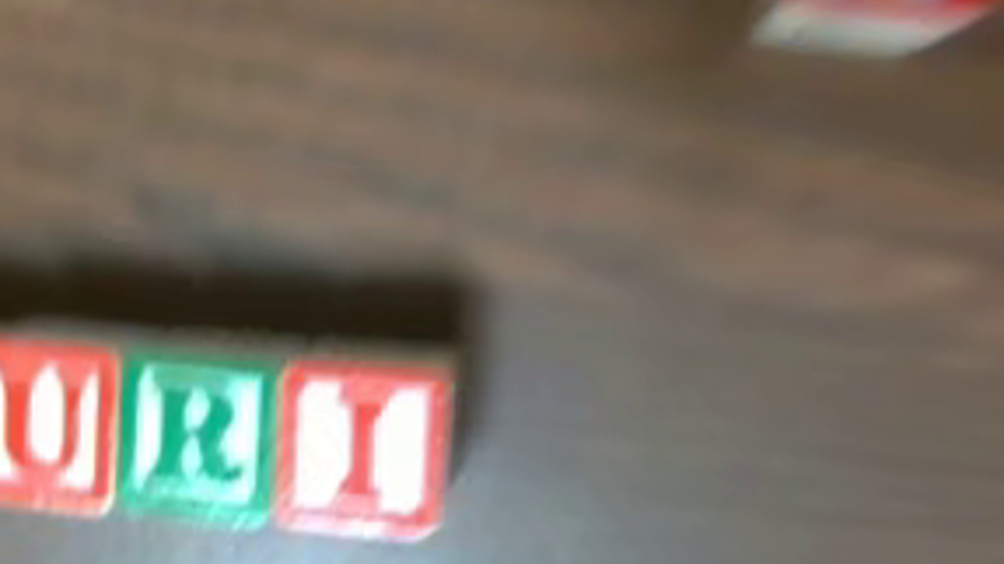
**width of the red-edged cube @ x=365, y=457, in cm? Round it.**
I'd put it at 3 centimeters.

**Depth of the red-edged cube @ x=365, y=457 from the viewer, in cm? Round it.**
Estimated at 20 centimeters.

